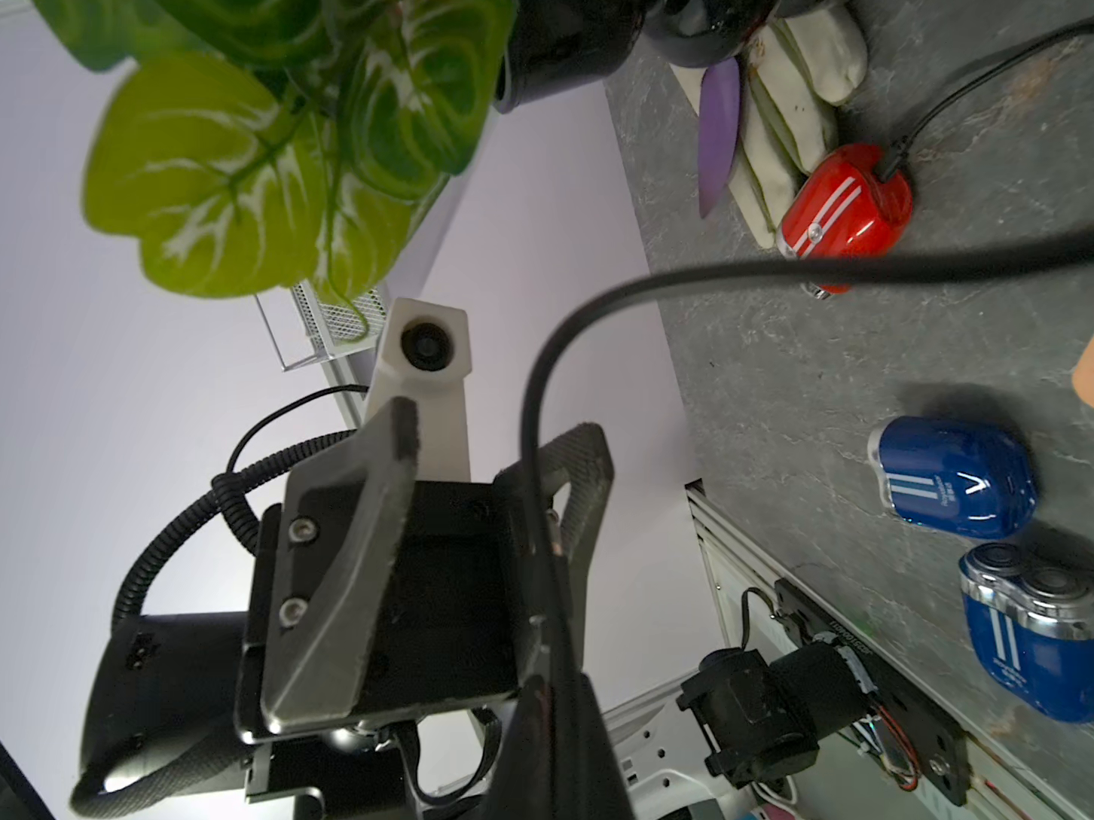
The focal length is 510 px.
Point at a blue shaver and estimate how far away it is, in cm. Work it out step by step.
Position in the image: (1040, 617)
Edges: (1035, 561), (1039, 711)
Size in the image = sqrt((1039 - 1035)^2 + (711 - 561)^2) = 150 px
Physical size: about 6.6 cm
Depth = focal length * physical size / size in the image = 510 * 6.6 / 150 = 22.4 cm
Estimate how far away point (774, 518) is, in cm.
49.4
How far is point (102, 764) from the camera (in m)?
0.17
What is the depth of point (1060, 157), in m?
0.18
